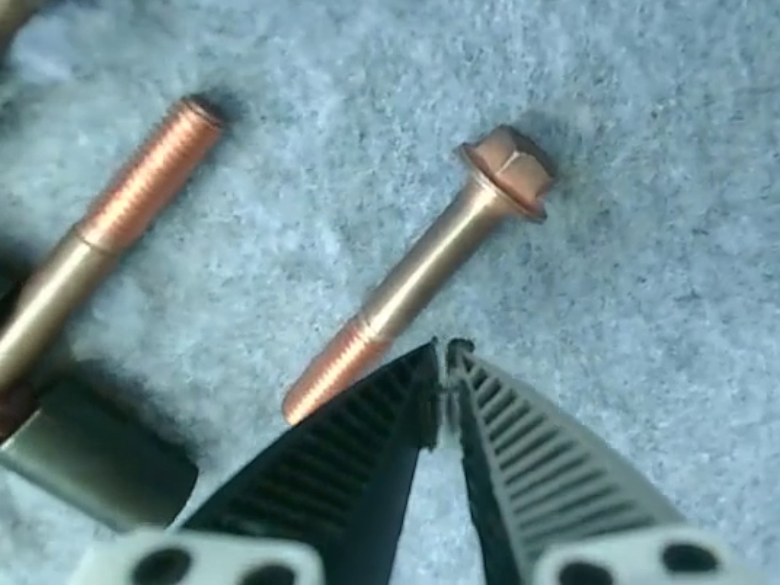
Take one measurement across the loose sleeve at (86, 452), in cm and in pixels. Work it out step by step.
True size ≈ 3.5 cm
Edges: (31, 415), (176, 514)
Size in pixels = √((176 - 31)² + (514 - 415)²) = 176 px
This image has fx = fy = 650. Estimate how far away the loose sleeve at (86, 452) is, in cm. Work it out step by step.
Depth = focal length × true size / size in pixels = 650 × 3.5 / 176 = 12.9 cm
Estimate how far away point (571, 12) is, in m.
0.12
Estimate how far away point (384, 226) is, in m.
0.13
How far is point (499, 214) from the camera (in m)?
0.12
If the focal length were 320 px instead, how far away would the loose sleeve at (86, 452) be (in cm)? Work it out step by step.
Depth = focal length × true size / size in pixels = 320 × 3.5 / 176 = 6.4 cm
